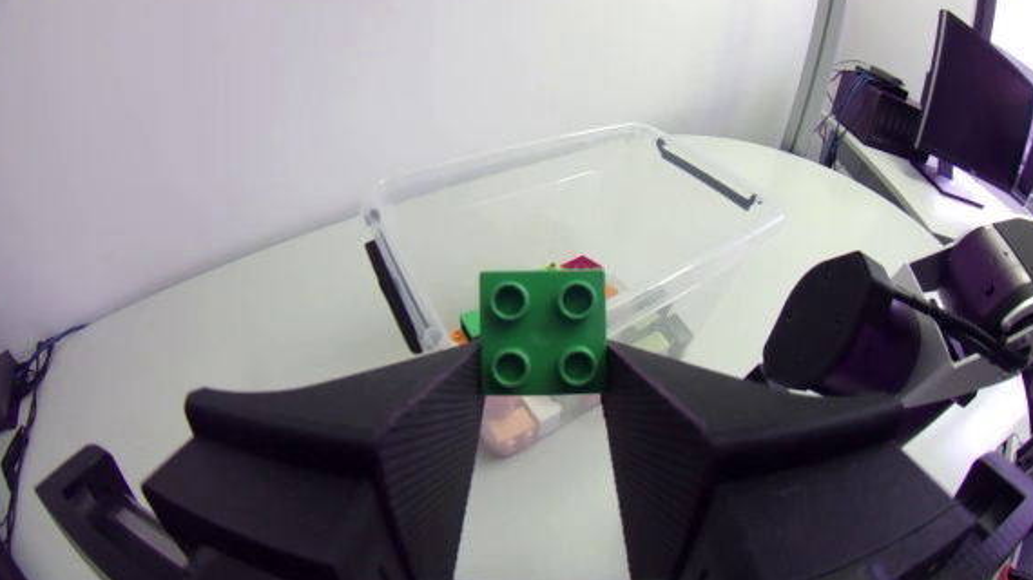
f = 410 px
**Question:** how wide would u say the green brick located at 546,330 is
Measure in centimetres.
**Answer:** around 3.1 cm

**Question:** Which is the more faraway one, the container located at 685,243 or the green brick located at 546,330?
**Answer:** the container

